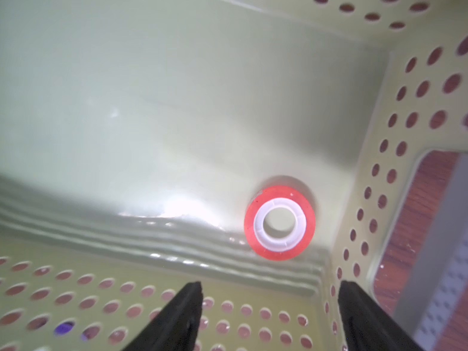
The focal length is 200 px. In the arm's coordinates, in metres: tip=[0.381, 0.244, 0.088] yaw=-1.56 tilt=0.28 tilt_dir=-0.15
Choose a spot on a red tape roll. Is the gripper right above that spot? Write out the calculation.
Red tape roll: at (278, 247)
Going straight down, the gripper lands at: (257, 234)
Error right in the picture ~ 0.016 m
Error up in the picture ~ -0.009 m
Picture right, in the arm's axes = (cos(yaw), sin(yaw)) = (cos(-1.56), sin(-1.56)) = (0.011, -1.000)
Picture up, in the arm's axes = (-sin(yaw), cos(yaw)) = (1.000, 0.011)
Move = error right * picture right + error up * picture up = 0.016 * (0.011, -1.000) + (-0.009) * (1.000, 0.011) = (-0.009, -0.016) m
Target = tip + move = (0.381, 0.244) + (-0.009, -0.016) = (0.372, 0.228) m
Length of the move = sqrt((-0.009)**2 + (-0.016)**2) = 0.018 m
Lined up (within 0.02 m)? 0.018 < 0.02, so yes
